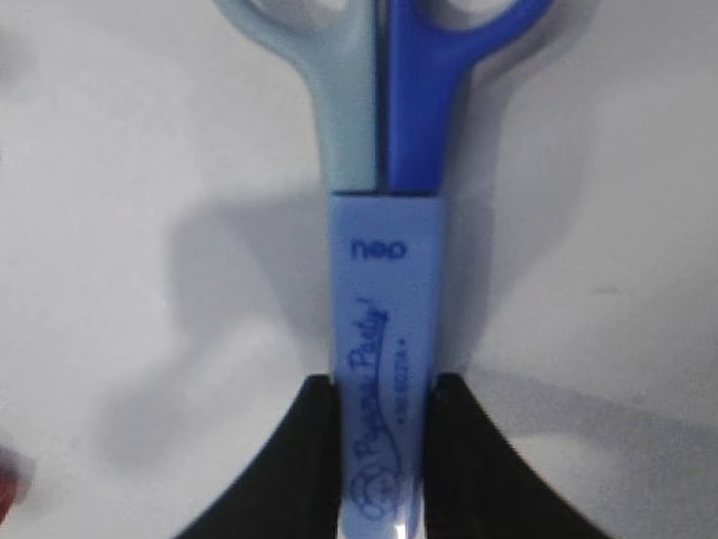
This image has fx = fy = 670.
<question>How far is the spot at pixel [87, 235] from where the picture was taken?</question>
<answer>4.9 inches</answer>
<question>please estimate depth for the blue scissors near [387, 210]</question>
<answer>3.9 inches</answer>
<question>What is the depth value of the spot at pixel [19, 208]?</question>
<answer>4.8 inches</answer>
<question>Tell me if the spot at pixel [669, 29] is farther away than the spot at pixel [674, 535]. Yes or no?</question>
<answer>no</answer>
